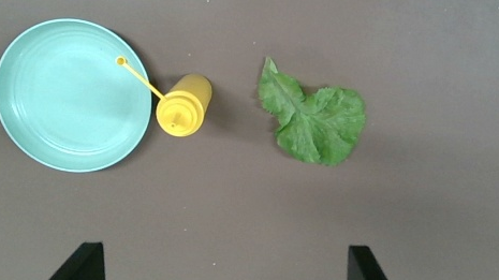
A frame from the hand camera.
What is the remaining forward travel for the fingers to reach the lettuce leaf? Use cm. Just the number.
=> 39.4
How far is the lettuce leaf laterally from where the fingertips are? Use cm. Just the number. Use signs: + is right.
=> 10.2
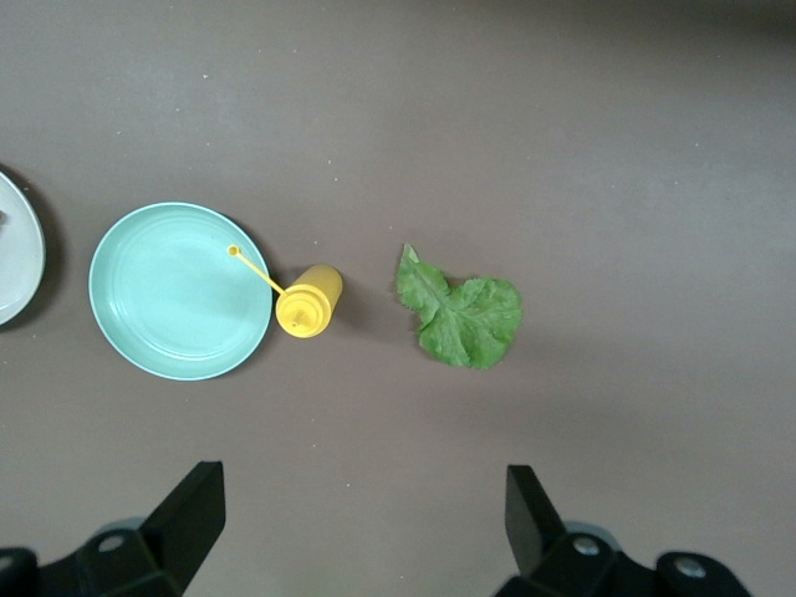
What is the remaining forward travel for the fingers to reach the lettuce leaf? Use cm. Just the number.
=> 39.3
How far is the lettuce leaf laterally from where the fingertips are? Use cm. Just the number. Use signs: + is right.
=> 9.5
